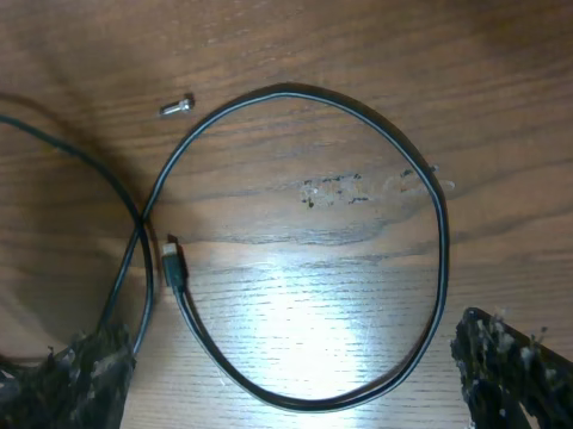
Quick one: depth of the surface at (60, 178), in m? 0.256 m.
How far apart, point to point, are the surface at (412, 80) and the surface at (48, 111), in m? 0.223 m.
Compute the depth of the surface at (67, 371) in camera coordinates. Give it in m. 0.071 m.
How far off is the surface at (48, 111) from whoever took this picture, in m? 0.246 m.
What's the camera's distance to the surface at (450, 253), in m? 0.209 m.
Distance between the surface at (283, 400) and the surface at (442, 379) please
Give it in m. 0.101 m.
